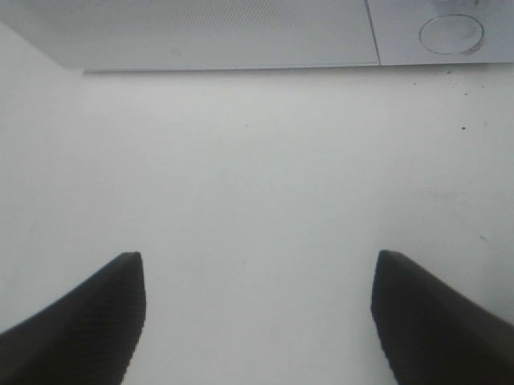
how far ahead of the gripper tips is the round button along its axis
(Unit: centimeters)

16.6 cm

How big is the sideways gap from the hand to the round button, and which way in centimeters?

right by 12.6 cm

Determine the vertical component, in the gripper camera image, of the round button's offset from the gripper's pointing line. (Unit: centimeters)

up by 6.5 cm

